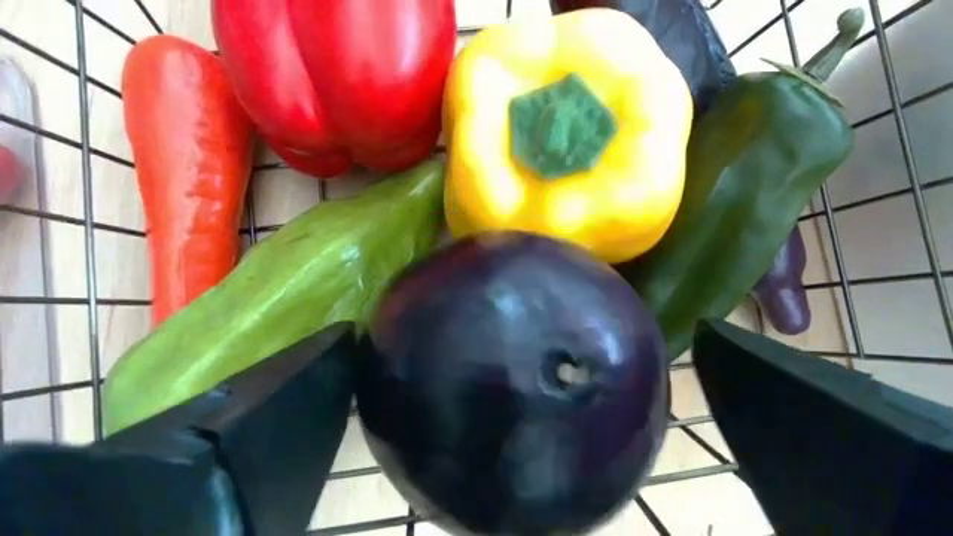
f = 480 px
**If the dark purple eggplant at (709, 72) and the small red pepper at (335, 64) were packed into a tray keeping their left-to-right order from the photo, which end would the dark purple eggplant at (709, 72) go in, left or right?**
right

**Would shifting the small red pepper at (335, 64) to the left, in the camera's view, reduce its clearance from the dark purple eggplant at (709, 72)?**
no

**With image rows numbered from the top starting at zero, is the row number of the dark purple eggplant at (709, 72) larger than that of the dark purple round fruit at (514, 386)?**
no

